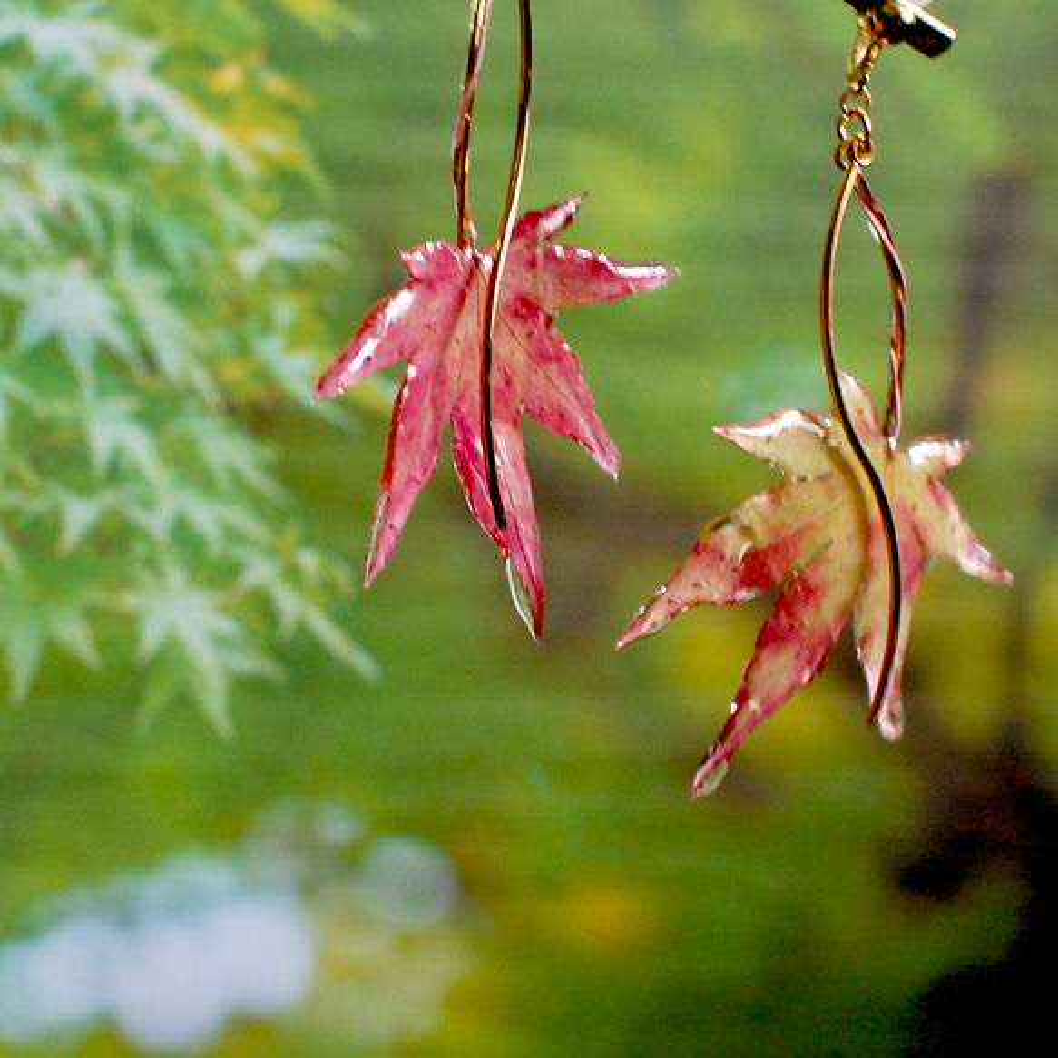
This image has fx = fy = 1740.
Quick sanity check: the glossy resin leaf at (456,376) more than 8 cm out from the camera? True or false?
true
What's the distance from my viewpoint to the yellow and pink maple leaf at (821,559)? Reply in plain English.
Estimated at 12.8 cm.
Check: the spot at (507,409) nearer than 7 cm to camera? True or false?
false
